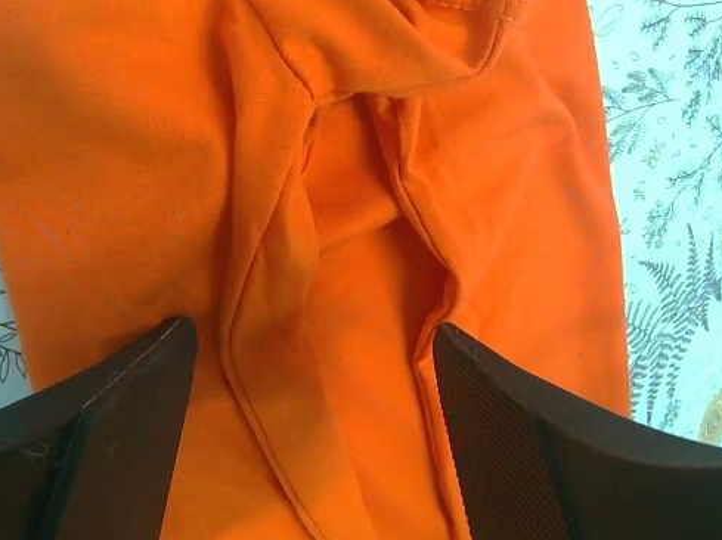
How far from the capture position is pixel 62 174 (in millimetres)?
116

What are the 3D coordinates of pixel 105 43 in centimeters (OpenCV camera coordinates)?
(-5.0, -4.4, 10.9)

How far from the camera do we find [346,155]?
0.540 feet

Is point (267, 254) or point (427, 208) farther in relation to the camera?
point (427, 208)

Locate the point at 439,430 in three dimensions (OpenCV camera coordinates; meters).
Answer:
(0.027, 0.057, 0.208)

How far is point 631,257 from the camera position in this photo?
278mm

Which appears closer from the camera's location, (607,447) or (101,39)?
(607,447)

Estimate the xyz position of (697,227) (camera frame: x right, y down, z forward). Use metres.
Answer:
(0.172, -0.022, 0.309)

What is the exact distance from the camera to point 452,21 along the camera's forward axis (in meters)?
0.141

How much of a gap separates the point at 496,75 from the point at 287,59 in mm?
78

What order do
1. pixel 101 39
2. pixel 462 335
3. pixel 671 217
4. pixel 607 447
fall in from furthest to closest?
pixel 671 217
pixel 462 335
pixel 101 39
pixel 607 447

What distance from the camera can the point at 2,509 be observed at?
2.29 inches

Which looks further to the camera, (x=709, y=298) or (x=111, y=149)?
(x=709, y=298)

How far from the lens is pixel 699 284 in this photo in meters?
0.323

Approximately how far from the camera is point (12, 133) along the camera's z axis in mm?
108

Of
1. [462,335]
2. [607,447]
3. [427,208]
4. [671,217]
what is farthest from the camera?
[671,217]

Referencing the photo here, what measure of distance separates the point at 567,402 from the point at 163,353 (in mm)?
79

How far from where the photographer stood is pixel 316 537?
0.607 feet

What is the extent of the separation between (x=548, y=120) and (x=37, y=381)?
173mm

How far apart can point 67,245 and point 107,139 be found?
2.6cm

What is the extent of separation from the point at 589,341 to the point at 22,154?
22.7 cm

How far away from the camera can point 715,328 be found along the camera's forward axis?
13.65 inches

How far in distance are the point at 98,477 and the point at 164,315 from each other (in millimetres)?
60
